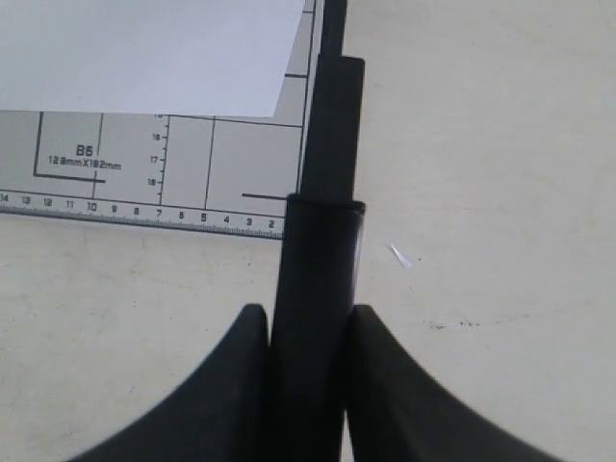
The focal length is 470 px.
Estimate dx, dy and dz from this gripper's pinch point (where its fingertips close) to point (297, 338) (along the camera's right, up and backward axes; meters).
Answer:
(-0.001, 0.006, 0.026)

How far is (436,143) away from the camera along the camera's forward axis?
24.9 cm

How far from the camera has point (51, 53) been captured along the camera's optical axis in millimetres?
221

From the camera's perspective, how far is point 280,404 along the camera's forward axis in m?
0.074

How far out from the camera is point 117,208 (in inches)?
8.60

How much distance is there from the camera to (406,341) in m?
0.246

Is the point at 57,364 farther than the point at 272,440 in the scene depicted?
Yes

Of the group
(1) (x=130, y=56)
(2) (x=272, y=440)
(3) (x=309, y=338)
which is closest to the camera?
(2) (x=272, y=440)

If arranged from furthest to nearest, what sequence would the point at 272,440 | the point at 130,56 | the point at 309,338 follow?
the point at 130,56, the point at 309,338, the point at 272,440

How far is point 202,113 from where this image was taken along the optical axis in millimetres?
216

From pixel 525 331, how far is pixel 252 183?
15.7cm

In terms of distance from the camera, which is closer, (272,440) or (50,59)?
(272,440)

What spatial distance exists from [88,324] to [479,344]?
206 mm

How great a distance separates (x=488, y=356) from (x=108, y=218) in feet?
0.650

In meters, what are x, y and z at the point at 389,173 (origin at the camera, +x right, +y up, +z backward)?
(0.044, 0.019, -0.250)

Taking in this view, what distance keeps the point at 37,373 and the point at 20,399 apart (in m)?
0.017

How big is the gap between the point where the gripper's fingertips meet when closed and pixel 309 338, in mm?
27

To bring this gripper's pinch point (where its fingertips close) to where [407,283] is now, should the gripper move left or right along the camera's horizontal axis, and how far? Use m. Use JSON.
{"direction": "right", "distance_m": 0.053}

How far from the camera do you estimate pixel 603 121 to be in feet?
0.802

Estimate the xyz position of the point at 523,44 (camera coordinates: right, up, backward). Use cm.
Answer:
(11.2, 8.6, -24.9)

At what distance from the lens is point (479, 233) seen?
246mm

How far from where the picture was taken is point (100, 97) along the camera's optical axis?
0.219 m

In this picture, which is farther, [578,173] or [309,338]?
[578,173]

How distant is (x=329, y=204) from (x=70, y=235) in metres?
0.209

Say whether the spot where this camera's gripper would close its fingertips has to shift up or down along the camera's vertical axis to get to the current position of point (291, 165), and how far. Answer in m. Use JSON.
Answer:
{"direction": "up", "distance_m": 0.052}

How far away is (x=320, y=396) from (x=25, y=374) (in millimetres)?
231

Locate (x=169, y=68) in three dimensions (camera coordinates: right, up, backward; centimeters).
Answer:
(-6.2, 6.4, -21.7)
